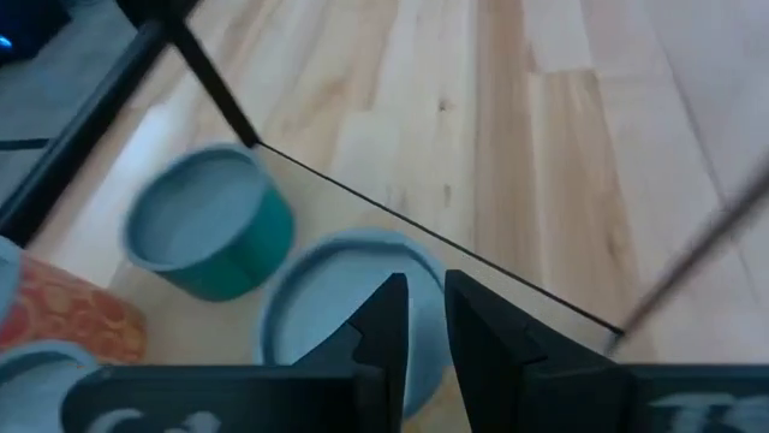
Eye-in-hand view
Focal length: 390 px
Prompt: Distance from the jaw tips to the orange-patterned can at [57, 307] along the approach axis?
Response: 19 mm

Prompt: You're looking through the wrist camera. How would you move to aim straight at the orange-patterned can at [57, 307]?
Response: 125 mm left, 19 mm down

